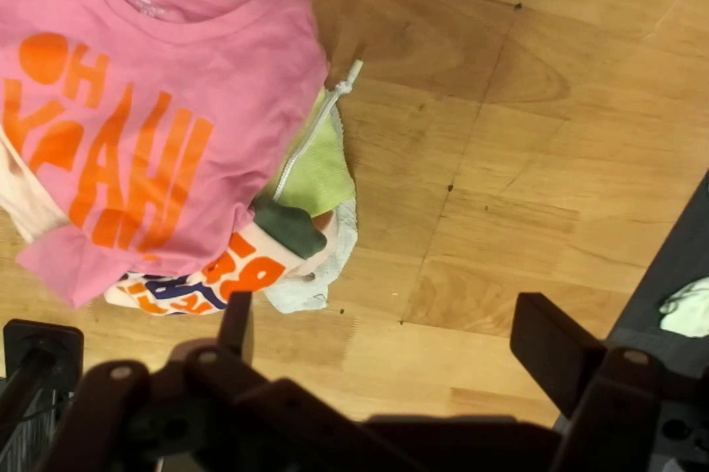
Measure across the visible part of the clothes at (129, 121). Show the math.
True span ≈ 23.4 cm
Edge pixels: (17, 152), (326, 69)
Span in the image = √((326 - 17)² + (152 - 69)²) = 320 px
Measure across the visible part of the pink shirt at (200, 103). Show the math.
True span ≈ 23.4 cm
Edge pixels: (17, 152), (326, 70)
Span in the image = √((326 - 17)² + (152 - 70)²) = 320 px
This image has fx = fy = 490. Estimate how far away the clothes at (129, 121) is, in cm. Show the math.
Depth = focal length × true span / span in the image = 490 × 23.4 / 320 = 35.8 cm
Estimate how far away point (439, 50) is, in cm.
39.3
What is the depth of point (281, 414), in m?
0.088
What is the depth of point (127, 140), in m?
0.341
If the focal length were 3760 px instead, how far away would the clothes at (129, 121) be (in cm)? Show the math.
Depth = focal length × true span / span in the image = 3760 × 23.4 / 320 = 274.9 cm
